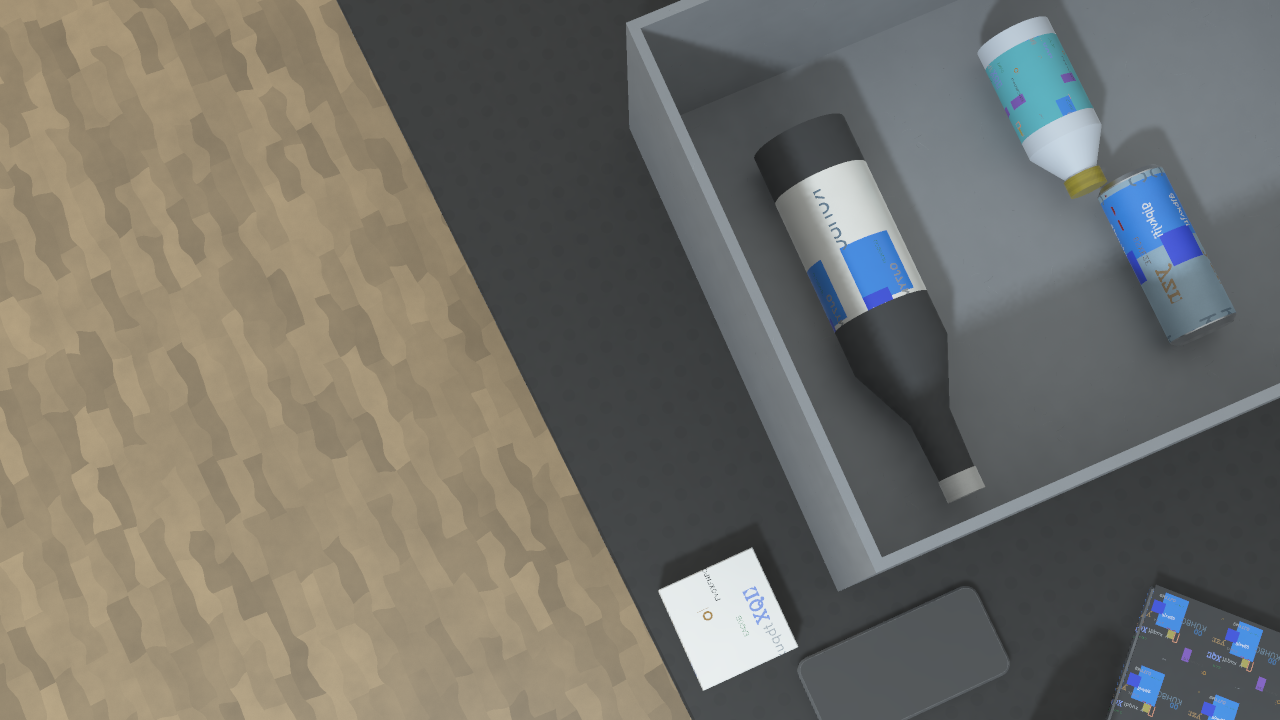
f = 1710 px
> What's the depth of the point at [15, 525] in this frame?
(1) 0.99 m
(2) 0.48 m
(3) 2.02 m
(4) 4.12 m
(3)
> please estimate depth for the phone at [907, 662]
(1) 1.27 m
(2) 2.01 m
(1)
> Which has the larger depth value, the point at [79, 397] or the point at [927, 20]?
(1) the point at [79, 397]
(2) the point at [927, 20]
(1)
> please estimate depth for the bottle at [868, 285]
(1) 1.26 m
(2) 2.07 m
(1)
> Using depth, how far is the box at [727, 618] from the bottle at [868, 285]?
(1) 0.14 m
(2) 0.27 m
(2)
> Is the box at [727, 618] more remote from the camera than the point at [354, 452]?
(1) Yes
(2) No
(2)
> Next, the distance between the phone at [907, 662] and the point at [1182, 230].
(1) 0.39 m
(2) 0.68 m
(1)
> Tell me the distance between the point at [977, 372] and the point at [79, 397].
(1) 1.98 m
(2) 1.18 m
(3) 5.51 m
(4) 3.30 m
(2)
